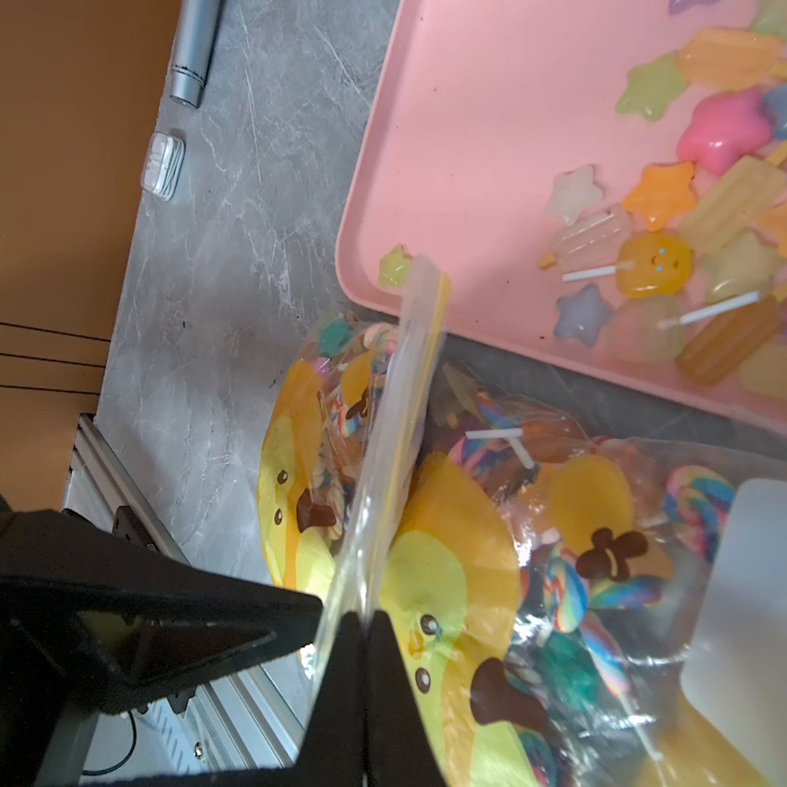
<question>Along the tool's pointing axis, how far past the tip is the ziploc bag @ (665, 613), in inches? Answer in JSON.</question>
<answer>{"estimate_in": 0.7}</answer>
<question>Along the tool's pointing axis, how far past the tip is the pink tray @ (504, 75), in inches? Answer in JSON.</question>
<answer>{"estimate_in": 7.2}</answer>
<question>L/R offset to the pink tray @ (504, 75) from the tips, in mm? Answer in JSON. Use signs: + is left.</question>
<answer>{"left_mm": -63}</answer>
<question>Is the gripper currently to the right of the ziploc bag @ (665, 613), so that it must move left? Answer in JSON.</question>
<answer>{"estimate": false}</answer>
